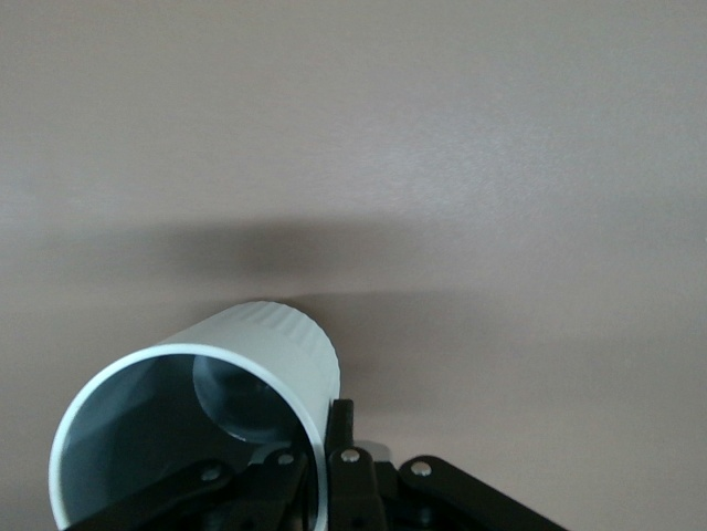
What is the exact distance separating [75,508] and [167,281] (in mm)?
113

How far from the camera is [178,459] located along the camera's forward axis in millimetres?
167

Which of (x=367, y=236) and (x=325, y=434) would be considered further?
(x=367, y=236)

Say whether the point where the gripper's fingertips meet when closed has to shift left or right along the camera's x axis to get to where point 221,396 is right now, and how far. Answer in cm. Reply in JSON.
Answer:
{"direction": "left", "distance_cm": 5.1}

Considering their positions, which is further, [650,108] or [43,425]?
[43,425]

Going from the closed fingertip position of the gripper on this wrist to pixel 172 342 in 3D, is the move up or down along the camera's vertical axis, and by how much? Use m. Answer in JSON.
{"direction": "up", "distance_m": 0.038}

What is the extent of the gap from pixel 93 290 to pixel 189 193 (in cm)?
7.2

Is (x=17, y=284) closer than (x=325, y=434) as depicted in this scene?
No

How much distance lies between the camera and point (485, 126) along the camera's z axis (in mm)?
203

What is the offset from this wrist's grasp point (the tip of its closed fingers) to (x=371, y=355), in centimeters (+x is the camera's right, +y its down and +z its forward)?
(1.9, -1.4, 5.7)

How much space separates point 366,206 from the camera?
20.9 centimetres

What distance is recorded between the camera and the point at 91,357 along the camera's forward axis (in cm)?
22.4

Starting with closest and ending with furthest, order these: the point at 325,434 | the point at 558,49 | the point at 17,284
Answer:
the point at 325,434
the point at 558,49
the point at 17,284

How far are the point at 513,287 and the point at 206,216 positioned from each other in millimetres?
157

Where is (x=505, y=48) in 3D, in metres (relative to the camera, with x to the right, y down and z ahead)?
(0.069, -0.102, 0.197)

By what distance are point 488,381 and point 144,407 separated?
0.527 feet

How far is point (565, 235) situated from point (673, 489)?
152 mm

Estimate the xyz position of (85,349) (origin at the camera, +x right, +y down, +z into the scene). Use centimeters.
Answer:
(-14.3, 4.3, 22.3)

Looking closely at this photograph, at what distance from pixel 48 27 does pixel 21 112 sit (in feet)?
0.14

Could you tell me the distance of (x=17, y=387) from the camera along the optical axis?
8.95 inches

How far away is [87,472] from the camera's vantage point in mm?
130

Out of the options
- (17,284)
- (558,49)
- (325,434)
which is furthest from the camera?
(17,284)

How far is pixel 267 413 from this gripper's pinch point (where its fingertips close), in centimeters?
4.8

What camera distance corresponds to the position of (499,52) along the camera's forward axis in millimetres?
198

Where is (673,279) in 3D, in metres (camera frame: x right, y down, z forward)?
(0.158, 0.006, 0.211)

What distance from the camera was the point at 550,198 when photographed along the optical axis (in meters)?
0.21

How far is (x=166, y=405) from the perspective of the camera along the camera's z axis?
17.2 cm
